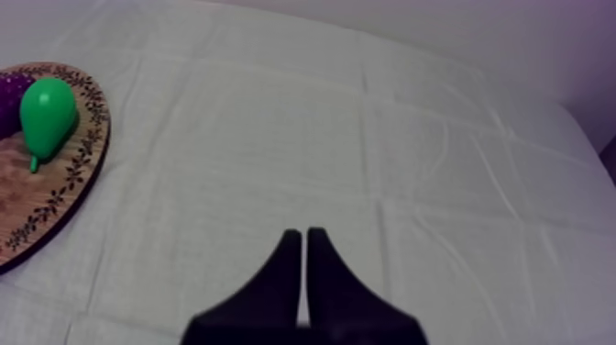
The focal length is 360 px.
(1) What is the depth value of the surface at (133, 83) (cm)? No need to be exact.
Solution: 39cm
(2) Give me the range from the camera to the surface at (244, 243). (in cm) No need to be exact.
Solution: 29cm
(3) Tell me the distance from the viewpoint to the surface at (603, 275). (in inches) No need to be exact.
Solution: 14in
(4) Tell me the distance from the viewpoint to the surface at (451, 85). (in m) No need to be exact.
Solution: 0.56m
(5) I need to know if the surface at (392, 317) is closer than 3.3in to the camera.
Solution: yes
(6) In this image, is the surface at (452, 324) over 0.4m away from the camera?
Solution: no
